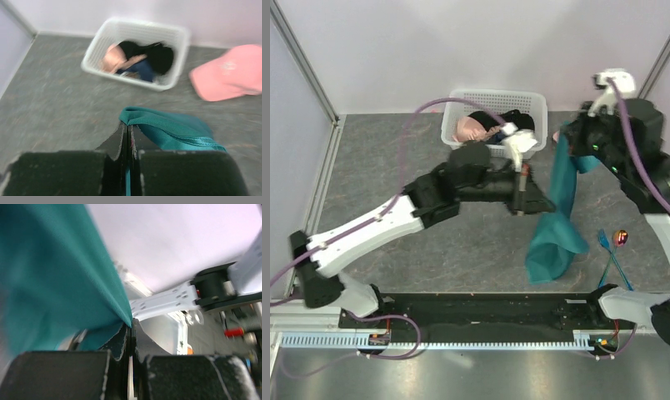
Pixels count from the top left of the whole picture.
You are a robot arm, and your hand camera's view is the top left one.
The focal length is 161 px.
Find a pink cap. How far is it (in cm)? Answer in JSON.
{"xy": [229, 77], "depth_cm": 50.1}
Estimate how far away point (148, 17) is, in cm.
61.2
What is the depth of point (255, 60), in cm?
45.4
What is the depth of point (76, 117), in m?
0.605
